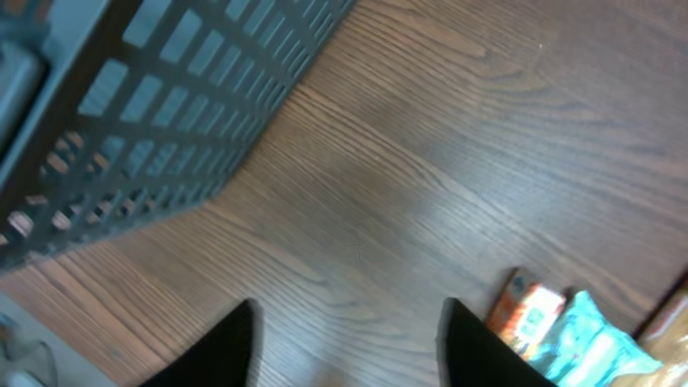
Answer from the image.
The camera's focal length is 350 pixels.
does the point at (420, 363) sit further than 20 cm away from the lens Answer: Yes
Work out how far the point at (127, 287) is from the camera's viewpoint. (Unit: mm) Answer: 421 mm
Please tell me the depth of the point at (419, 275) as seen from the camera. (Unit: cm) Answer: 36.0 cm
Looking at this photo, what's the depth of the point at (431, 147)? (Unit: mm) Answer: 354 mm
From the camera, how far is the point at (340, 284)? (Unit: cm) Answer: 37.5 cm
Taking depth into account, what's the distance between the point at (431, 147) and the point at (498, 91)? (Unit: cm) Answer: 8.3 cm
